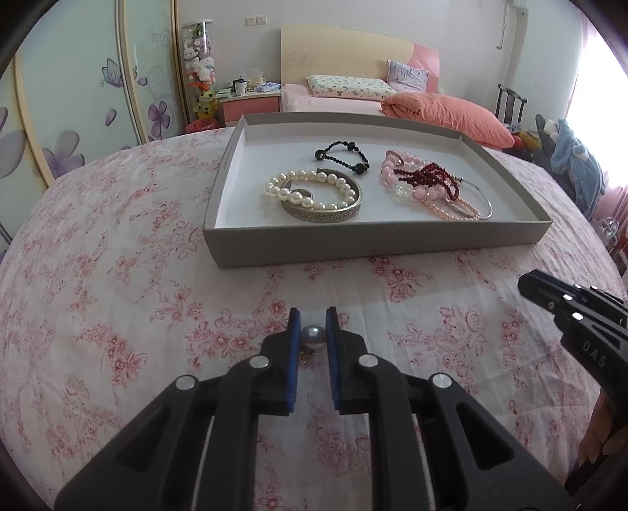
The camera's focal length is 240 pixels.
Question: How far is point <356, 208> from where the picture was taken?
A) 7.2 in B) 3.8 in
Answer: A) 7.2 in

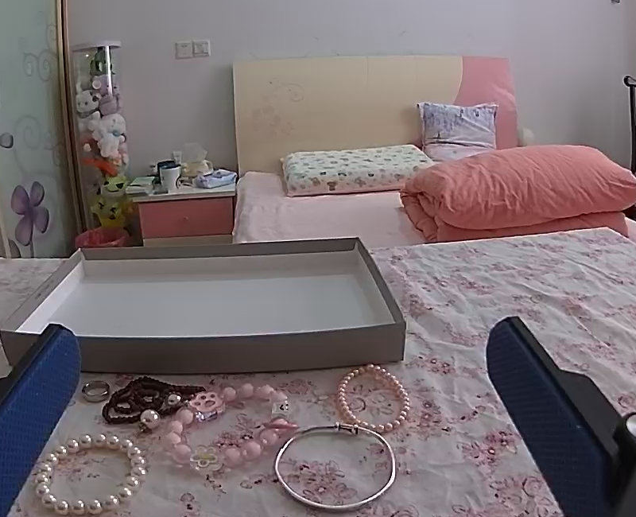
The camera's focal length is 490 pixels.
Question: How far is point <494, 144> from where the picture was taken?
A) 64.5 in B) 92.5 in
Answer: B) 92.5 in

